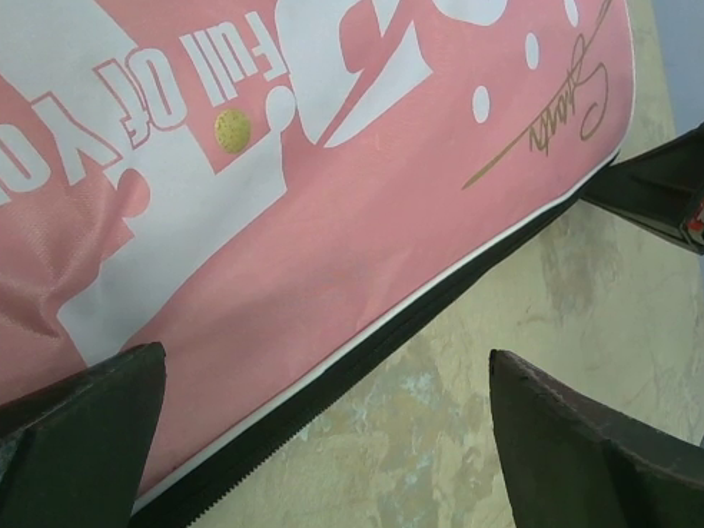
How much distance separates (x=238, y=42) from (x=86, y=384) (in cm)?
10.1

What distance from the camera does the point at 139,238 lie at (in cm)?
14.0

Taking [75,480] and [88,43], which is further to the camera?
[88,43]

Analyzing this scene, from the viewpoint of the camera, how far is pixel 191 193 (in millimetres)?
149

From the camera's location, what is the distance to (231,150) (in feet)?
0.514

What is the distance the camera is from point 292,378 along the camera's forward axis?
0.182m

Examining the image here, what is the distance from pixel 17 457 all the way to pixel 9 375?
1.67 inches

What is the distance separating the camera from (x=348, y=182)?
7.71 inches

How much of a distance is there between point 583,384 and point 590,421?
29.6 centimetres

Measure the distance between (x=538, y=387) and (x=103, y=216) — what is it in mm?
107

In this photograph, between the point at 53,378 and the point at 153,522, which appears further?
the point at 153,522

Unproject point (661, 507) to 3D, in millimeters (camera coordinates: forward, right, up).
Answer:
(66, 37, -29)

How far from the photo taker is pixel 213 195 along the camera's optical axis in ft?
0.507

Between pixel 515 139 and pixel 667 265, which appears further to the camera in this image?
pixel 667 265

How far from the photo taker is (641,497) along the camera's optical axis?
71mm

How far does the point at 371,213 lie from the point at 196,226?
0.239ft

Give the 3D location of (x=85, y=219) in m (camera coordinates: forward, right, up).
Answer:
(0.130, -0.063, 0.010)

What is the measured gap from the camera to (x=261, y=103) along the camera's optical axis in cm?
16.4

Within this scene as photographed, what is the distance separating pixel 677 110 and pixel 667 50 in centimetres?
6.9

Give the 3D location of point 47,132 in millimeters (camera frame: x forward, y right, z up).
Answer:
(126, -69, 30)

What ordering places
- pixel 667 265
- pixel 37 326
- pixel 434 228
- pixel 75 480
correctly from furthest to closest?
1. pixel 667 265
2. pixel 434 228
3. pixel 37 326
4. pixel 75 480

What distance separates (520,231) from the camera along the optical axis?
29.1cm

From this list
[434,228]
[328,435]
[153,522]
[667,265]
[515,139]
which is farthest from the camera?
[667,265]
